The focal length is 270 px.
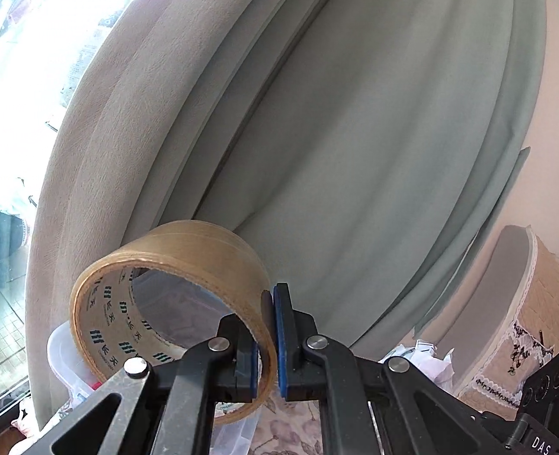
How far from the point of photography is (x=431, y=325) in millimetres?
569

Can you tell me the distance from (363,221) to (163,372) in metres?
0.480

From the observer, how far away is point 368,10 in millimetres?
378

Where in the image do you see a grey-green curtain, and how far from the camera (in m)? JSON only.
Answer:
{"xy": [350, 120], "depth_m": 0.429}

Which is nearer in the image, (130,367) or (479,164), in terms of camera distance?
(130,367)

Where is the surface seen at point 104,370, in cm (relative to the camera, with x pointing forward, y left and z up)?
(9.5, 8.5, -7.1)

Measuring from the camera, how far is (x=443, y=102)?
41.1 cm

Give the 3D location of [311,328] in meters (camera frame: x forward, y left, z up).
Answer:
(0.092, -0.012, -0.037)

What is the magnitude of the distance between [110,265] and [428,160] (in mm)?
522

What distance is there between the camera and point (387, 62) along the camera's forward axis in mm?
391

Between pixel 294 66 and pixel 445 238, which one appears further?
pixel 445 238

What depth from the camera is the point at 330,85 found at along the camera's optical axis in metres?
0.432

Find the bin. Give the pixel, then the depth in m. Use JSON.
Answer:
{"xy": [229, 445], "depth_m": 0.185}

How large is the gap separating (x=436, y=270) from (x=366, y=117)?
13.30 inches

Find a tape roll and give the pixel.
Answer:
[172, 298]

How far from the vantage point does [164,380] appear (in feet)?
0.216

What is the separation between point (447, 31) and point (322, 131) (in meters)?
0.397

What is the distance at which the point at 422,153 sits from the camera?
444 millimetres

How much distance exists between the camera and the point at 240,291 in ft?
0.300

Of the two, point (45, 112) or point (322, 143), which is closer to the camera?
point (322, 143)
